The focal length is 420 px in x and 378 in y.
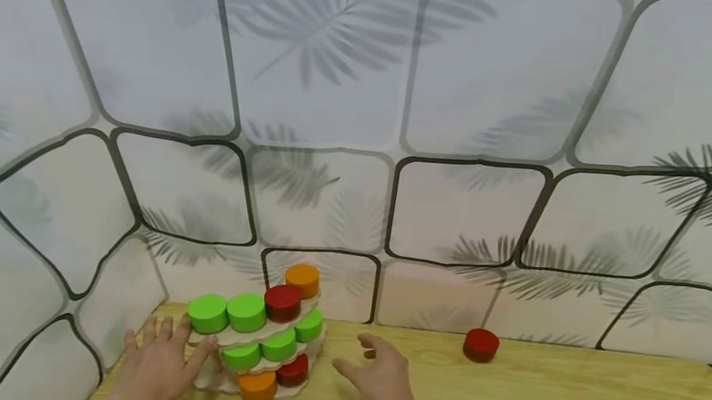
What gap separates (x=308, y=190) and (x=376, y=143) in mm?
124

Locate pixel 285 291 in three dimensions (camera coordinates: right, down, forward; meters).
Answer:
(-0.104, 0.150, 0.596)

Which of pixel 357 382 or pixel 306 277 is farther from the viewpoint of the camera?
pixel 306 277

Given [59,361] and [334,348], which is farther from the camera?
[334,348]

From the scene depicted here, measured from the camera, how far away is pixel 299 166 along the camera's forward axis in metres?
0.552

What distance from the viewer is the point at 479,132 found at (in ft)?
1.642

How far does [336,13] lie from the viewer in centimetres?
43.9

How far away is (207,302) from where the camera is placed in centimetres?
56.5

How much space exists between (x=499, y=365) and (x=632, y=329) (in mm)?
234

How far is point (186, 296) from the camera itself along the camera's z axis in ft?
2.393

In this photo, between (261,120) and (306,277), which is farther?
(306,277)

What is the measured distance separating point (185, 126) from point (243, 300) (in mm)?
268

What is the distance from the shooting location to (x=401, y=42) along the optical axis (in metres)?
0.445

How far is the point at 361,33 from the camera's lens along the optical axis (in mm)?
448

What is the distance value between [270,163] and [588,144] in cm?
37.9

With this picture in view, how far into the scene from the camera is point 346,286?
692 millimetres

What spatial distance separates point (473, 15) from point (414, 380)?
1.788 ft

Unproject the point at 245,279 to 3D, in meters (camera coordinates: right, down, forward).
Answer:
(-0.187, 0.150, 0.687)

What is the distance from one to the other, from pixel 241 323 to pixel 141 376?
14.4cm

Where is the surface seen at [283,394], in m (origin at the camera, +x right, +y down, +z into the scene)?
(-0.110, 0.325, 0.594)

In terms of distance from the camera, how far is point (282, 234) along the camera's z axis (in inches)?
24.72
